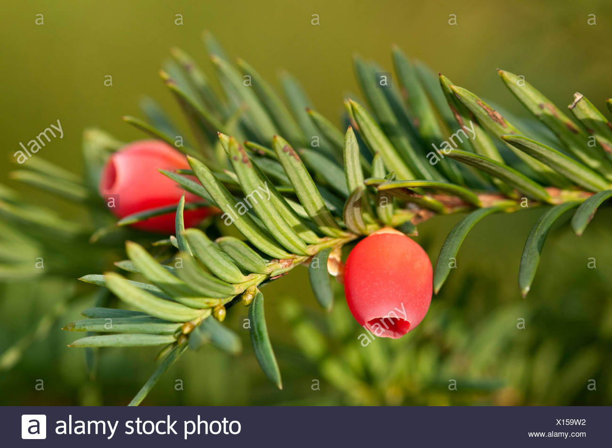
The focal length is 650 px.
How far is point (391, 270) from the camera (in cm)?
6.4
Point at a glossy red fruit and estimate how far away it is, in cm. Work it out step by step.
Pixel: (147, 185)
Edges: (110, 157), (197, 223)
Span in the image = sqrt((197 - 110)^2 + (223 - 157)^2) = 109 px
Real span: about 1.4 cm
Depth = focal length * real span / span in the image = 650 * 1.4 / 109 = 8.3 cm
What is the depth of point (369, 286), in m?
0.06
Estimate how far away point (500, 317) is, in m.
0.10
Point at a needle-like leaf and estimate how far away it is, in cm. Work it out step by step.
Pixel: (503, 173)
Edges: (453, 150), (550, 197)
Span in the image = sqrt((550 - 453)^2 + (197 - 150)^2) = 108 px
Real span: about 1.1 cm
Depth = focal length * real span / span in the image = 650 * 1.1 / 108 = 6.6 cm
